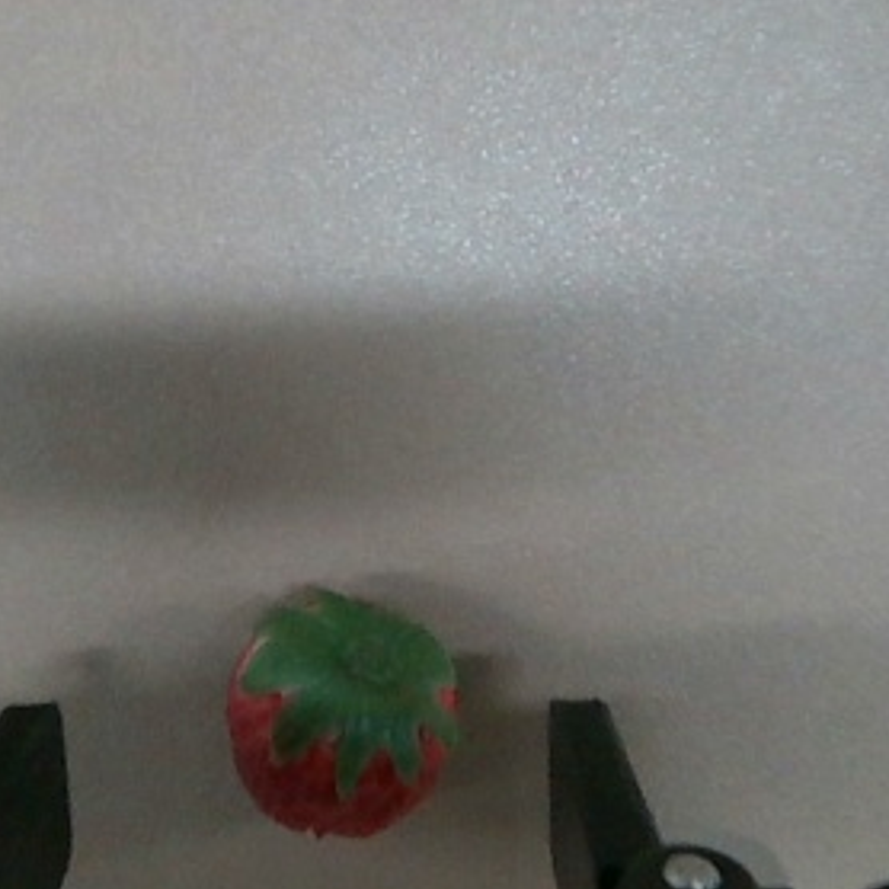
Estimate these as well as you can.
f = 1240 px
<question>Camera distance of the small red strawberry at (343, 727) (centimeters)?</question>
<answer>15.4 centimeters</answer>
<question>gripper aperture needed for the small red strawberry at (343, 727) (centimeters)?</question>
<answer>2.9 centimeters</answer>
